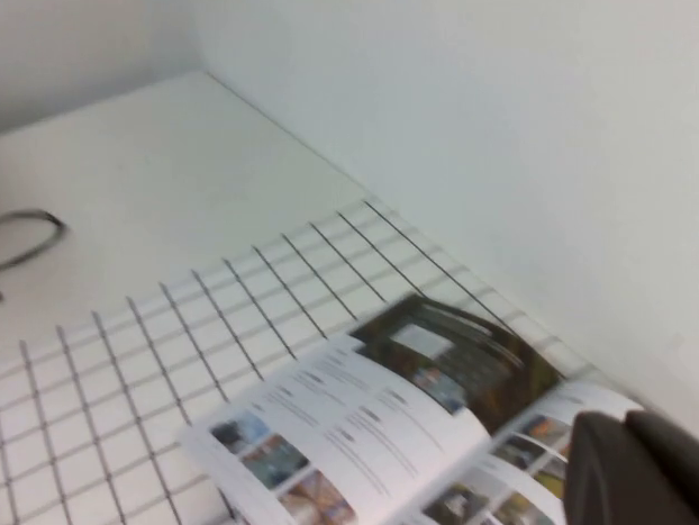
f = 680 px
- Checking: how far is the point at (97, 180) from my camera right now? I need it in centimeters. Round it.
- Looks like 98 centimeters.
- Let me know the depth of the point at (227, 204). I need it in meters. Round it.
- Maybe 0.90 meters.
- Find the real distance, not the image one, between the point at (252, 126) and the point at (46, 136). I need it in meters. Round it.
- Straight line: 0.34 meters.
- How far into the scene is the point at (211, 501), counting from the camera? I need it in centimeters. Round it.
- The camera is 57 centimeters from the point at (211, 501).
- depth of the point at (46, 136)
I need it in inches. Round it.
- 43 inches from the camera.
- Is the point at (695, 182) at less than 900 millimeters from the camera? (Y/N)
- Y
